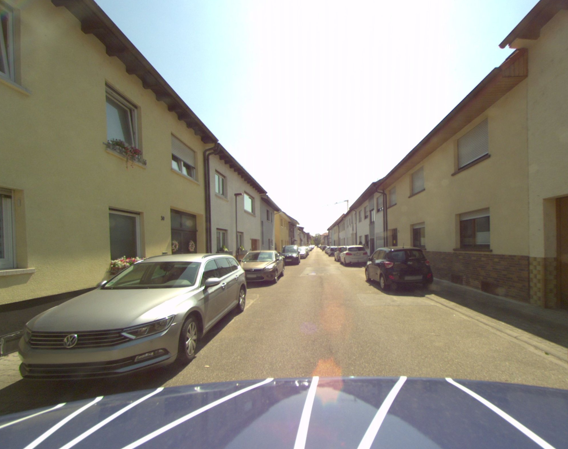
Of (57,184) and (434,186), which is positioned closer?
(57,184)

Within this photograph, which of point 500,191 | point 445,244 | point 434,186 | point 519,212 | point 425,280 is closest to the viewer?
point 519,212

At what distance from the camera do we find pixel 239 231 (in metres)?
16.2

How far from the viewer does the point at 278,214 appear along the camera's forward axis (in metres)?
32.5

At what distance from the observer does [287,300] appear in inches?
312

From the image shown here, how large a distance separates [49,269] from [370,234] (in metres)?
21.6

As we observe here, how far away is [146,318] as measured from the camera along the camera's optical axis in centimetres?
338

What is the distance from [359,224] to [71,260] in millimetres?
26779

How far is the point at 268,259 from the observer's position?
44.9 ft

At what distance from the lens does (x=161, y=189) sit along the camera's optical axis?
858cm

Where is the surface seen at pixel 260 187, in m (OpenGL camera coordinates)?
(-1.52, 2.63, -19.72)

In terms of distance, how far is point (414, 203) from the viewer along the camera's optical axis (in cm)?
1268

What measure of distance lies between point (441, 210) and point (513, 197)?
12.4 ft

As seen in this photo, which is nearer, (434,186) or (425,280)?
(425,280)

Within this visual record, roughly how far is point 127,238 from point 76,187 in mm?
2044

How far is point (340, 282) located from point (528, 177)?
7521mm

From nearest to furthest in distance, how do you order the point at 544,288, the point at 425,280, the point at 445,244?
the point at 544,288 → the point at 425,280 → the point at 445,244

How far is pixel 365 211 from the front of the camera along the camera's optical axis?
26328 mm

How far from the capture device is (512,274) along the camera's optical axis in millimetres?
5836

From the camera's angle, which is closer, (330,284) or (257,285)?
(330,284)

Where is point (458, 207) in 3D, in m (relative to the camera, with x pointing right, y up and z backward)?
(6.21, 0.62, -8.57)

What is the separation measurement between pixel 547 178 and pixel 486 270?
3027mm

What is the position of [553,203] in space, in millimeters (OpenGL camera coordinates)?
(5734, 471, -4865)
